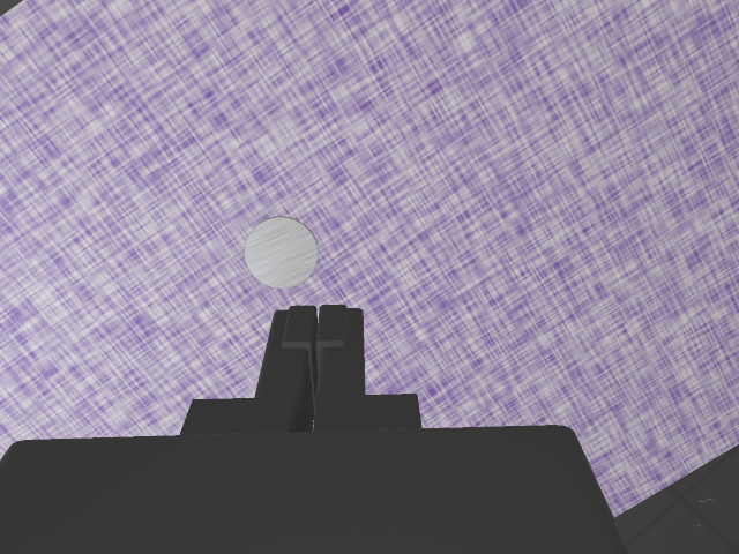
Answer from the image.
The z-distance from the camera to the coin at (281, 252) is 194 millimetres.
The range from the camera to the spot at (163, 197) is 188 millimetres.
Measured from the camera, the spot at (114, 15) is 173 millimetres away.
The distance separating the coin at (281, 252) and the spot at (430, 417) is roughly 87 millimetres.
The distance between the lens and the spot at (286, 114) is 185 millimetres.
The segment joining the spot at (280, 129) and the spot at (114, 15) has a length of 61 millimetres.
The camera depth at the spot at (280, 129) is 186 millimetres.
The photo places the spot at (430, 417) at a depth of 216 millimetres.
